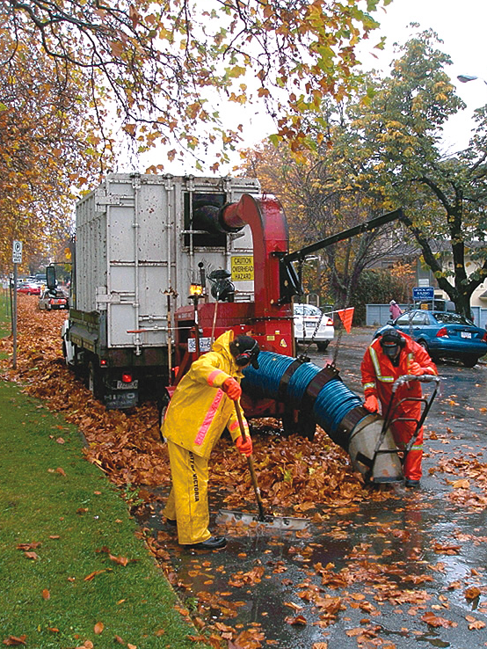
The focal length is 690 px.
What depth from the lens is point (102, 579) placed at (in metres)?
4.73

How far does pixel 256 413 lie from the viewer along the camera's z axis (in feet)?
29.7

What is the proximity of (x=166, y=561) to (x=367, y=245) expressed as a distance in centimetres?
2923

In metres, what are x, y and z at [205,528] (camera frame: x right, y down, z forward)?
(-0.31, 1.67, 5.65)

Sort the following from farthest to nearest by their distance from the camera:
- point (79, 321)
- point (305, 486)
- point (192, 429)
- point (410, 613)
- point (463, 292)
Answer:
point (463, 292), point (79, 321), point (305, 486), point (192, 429), point (410, 613)

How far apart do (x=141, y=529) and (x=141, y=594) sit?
1376mm

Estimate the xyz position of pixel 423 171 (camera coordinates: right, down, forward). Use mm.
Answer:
(6475, -5524, 24956)

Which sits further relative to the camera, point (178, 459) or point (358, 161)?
point (358, 161)

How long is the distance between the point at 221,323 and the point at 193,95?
336cm

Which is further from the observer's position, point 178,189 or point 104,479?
point 178,189

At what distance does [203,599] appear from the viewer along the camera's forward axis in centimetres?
469

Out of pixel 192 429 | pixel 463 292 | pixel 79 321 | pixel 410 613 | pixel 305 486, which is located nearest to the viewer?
pixel 410 613

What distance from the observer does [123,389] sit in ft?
34.1

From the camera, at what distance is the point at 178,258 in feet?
34.5

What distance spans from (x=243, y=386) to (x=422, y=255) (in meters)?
19.7

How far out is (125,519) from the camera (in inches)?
238

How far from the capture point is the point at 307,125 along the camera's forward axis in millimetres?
8874

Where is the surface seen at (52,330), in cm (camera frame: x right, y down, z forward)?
(-820, 25, 2962)

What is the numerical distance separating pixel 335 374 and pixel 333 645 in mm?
4163

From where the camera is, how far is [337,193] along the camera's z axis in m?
30.9

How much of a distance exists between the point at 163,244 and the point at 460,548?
252 inches

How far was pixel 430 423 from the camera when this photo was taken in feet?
36.5

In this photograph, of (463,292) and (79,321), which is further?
(463,292)
